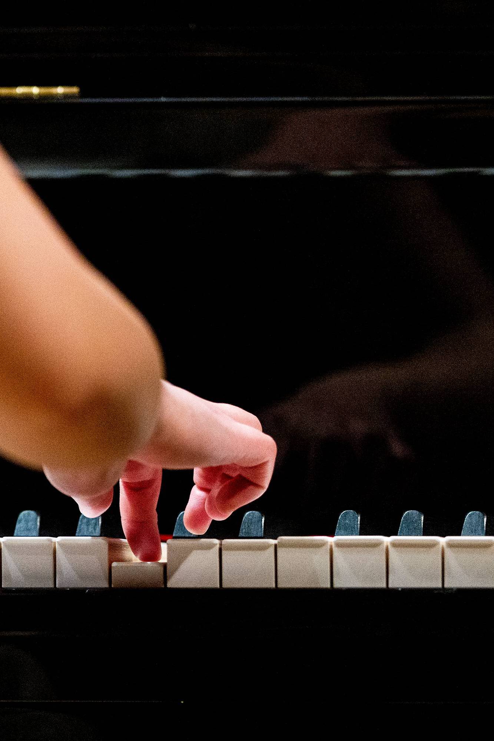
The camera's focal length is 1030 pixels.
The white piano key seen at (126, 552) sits 17.1 in from the camera.
